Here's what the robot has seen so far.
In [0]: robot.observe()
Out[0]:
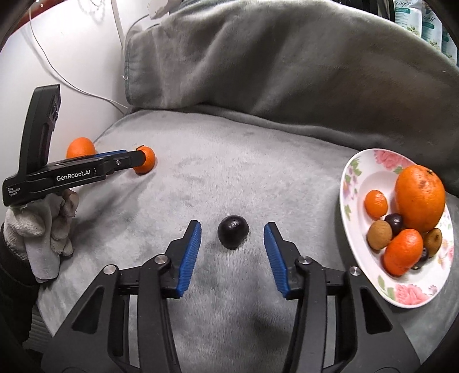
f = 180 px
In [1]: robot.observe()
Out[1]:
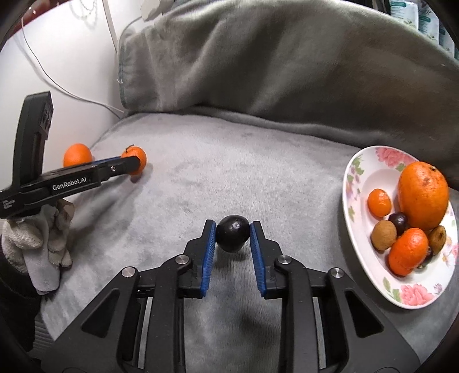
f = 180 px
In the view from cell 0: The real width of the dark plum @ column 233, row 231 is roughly 27 mm.
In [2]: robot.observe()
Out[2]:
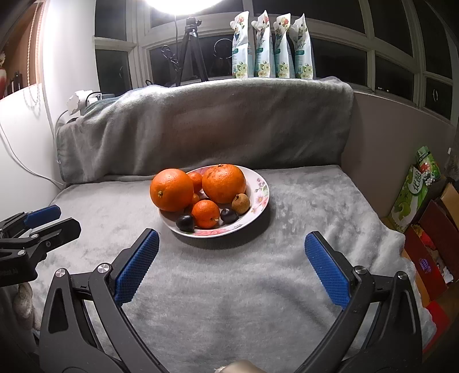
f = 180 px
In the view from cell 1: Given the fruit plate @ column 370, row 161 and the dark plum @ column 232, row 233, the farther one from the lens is the fruit plate.
